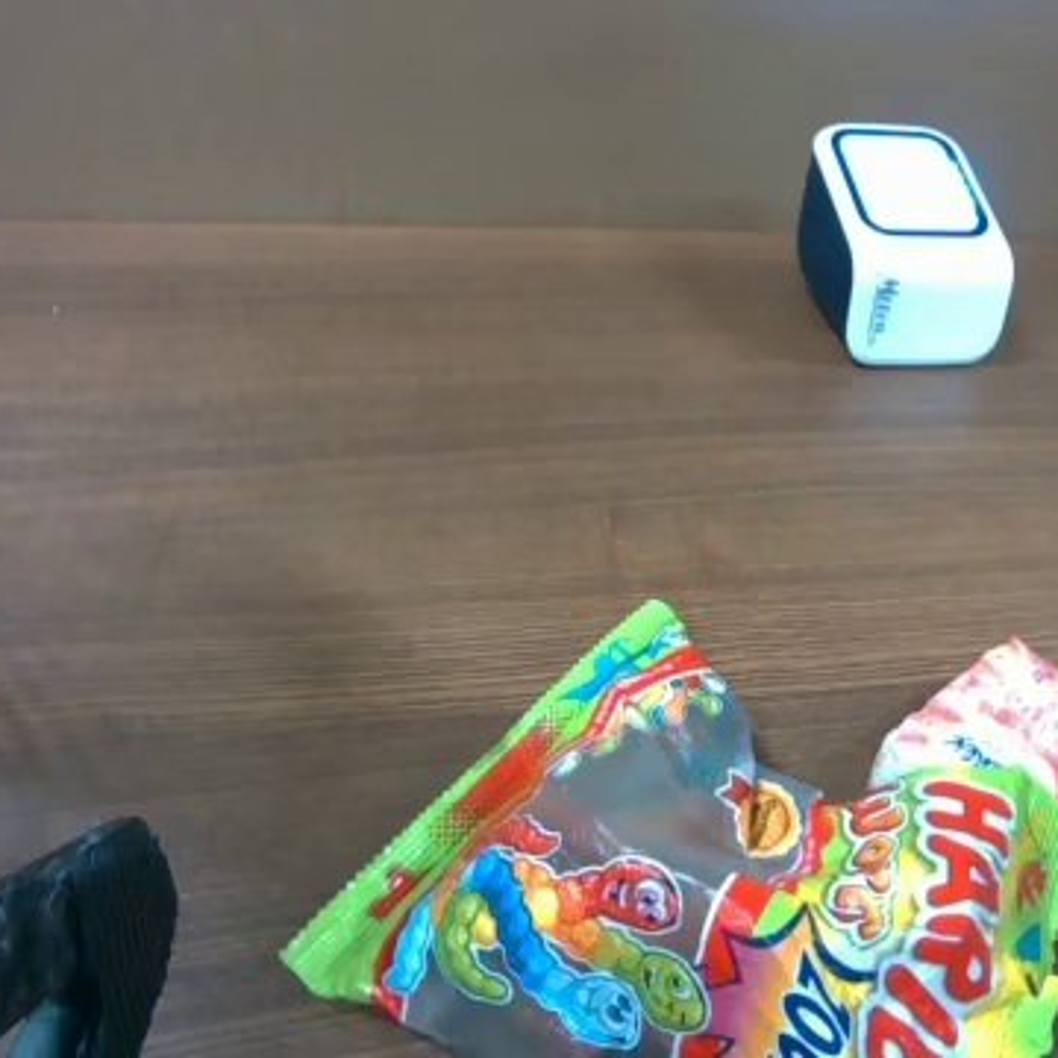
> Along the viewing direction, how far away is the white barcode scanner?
Approximately 18.4 inches
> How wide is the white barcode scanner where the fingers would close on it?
Approximately 4.4 inches
